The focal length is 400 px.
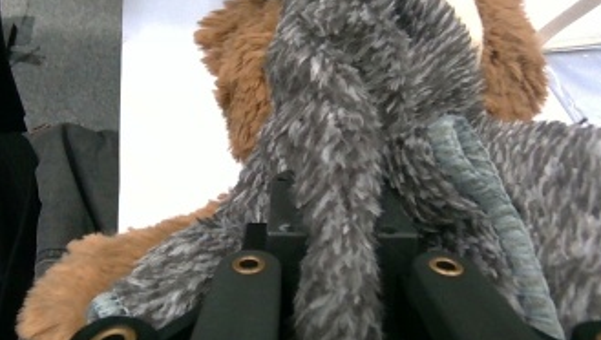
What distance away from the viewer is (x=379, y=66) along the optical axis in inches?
3.79

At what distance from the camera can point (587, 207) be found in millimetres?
105

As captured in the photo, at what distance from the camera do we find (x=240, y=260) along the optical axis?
0.240ft

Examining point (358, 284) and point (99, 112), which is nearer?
point (358, 284)

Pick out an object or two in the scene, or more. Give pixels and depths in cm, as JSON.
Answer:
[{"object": "grey sweater", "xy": [355, 90], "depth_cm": 8.8}]

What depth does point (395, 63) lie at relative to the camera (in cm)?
9.7

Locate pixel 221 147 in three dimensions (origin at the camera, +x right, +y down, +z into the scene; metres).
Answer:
(-0.048, -0.014, 0.240)

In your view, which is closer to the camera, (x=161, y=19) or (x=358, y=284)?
(x=358, y=284)

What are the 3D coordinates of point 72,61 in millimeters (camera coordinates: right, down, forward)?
(-699, -332, 1179)

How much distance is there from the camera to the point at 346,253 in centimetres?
7.2

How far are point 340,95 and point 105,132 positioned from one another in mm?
375

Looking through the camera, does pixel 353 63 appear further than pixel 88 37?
No

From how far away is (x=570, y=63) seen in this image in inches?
12.49

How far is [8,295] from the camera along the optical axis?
9.55 inches

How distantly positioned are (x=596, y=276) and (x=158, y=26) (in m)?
0.295

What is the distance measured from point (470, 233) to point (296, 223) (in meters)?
0.043

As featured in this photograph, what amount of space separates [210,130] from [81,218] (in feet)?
0.455

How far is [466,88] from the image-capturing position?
0.116 metres
